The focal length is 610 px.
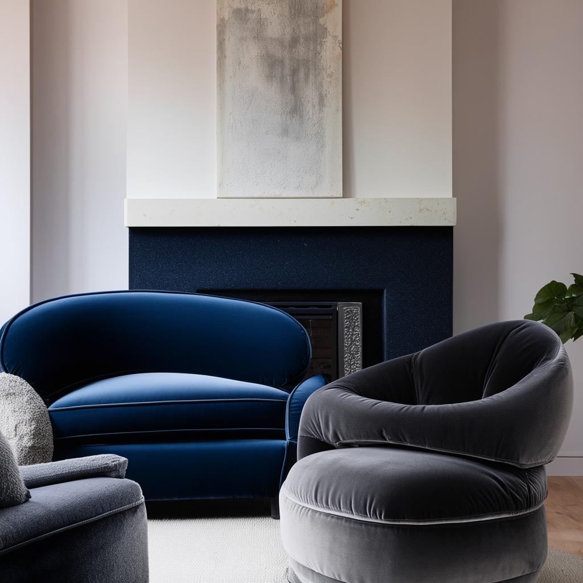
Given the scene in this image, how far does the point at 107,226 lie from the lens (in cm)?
340

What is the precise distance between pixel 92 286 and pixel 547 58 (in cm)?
275

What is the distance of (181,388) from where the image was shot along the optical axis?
226 centimetres

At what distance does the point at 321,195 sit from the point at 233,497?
62.4 inches

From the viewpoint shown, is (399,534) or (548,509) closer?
(399,534)

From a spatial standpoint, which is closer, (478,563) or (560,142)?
(478,563)

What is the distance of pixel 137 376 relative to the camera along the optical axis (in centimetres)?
246

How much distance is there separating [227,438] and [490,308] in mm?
1733

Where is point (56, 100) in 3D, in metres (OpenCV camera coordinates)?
(-1.30, -1.05, 3.38)

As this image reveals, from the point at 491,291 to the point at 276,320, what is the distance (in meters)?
1.32

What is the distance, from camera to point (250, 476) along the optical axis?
223 centimetres

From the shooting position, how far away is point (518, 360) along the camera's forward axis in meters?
1.73

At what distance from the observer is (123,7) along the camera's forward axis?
3.38 meters

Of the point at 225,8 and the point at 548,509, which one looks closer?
the point at 548,509

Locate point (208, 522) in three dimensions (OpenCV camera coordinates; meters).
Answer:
(-0.30, 0.83, 2.21)

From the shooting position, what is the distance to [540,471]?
151 centimetres

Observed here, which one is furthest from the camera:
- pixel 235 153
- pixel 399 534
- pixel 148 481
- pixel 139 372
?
pixel 235 153

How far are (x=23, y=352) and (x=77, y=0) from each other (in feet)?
7.07

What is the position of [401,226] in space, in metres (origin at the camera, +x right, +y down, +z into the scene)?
(0.57, -0.34, 3.16)

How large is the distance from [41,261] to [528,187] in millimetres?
2675

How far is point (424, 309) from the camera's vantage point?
319cm

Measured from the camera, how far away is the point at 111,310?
2.62 m

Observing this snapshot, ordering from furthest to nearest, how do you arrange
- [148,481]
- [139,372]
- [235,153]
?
1. [235,153]
2. [139,372]
3. [148,481]
